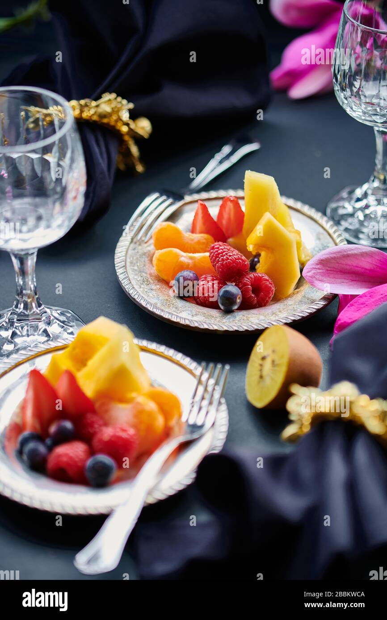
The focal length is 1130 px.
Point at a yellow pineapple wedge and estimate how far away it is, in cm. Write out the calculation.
Pixel: (103, 362)
Opposite edges: (55, 353), (148, 376)
Size in the image = sqrt((148 - 55)^2 + (376 - 353)^2) = 96 px
Physical size: about 5.4 cm
Depth = focal length * physical size / size in the image = 1130 * 5.4 / 96 = 63.6 cm
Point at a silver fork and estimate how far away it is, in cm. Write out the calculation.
Pixel: (146, 477)
Opposite edges: (85, 573), (227, 365)
Size in the image = sqrt((227 - 85)^2 + (573 - 365)^2) = 252 px
Physical size: about 13.2 cm
Depth = focal length * physical size / size in the image = 1130 * 13.2 / 252 = 59.2 cm
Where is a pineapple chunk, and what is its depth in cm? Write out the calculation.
Pixel: (270, 203)
Opposite edges: (245, 173), (306, 262)
Size in the image = sqrt((306 - 245)^2 + (262 - 173)^2) = 108 px
Physical size: about 7.3 cm
Depth = focal length * physical size / size in the image = 1130 * 7.3 / 108 = 76.4 cm
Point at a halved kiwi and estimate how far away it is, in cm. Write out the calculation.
Pixel: (280, 366)
Opposite edges: (251, 404), (304, 336)
Size in the image = sqrt((304 - 251)^2 + (404 - 336)^2) = 86 px
Physical size: about 5.1 cm
Depth = focal length * physical size / size in the image = 1130 * 5.1 / 86 = 67.0 cm
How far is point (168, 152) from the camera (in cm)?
94.5
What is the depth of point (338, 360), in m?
0.667
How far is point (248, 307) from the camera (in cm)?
74.2
